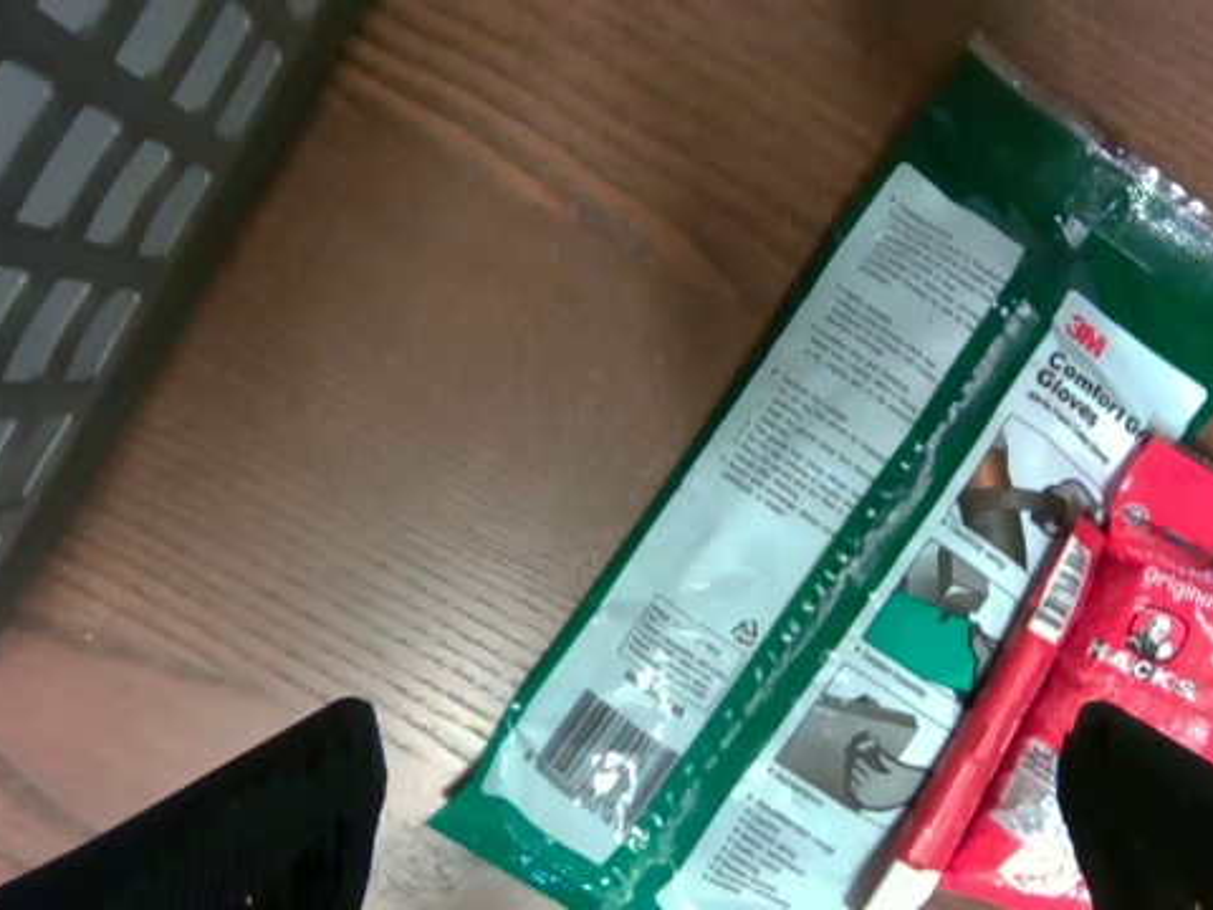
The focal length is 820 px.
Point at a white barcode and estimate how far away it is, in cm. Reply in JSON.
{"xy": [605, 762], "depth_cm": 25.8}
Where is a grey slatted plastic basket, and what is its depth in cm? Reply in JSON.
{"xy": [99, 112], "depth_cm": 16.0}
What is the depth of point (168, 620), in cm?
26.3
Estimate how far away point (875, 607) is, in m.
0.258
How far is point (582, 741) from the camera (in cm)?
25.8
